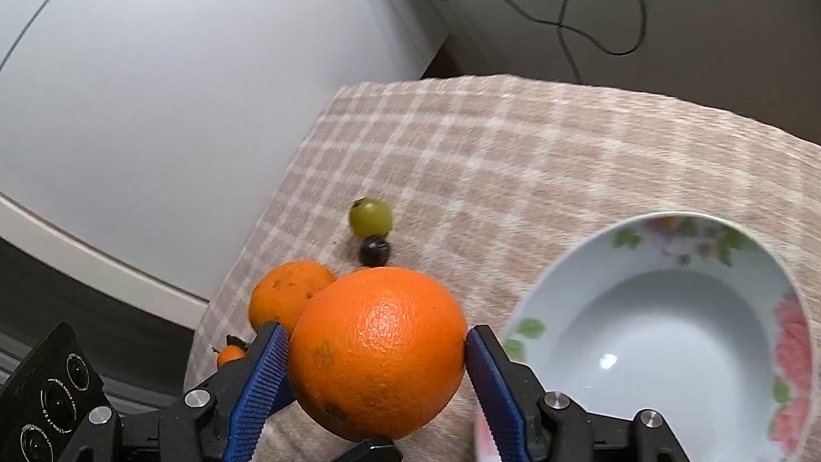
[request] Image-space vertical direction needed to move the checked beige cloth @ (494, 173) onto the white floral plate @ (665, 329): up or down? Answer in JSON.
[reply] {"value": "down"}
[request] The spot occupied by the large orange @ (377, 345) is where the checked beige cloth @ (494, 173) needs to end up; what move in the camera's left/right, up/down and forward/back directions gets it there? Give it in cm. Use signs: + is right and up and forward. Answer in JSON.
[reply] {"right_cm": -8.7, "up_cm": -8.1, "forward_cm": -13.9}
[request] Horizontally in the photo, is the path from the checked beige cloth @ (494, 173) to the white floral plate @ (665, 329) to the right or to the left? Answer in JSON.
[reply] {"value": "right"}
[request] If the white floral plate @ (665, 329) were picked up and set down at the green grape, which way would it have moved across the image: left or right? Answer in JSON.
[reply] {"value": "left"}
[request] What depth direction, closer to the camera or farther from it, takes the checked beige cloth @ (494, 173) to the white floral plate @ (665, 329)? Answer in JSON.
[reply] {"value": "closer"}
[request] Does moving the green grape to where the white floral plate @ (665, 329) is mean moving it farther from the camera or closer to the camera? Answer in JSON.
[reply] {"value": "closer"}
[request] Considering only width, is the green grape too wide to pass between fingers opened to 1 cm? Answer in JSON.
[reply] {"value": true}
